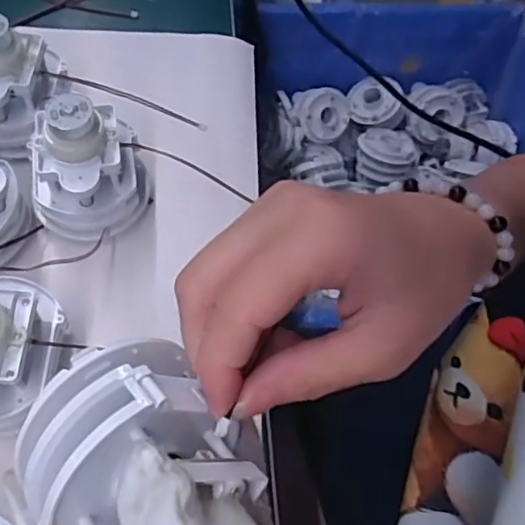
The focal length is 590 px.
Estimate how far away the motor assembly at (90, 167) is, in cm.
32.7
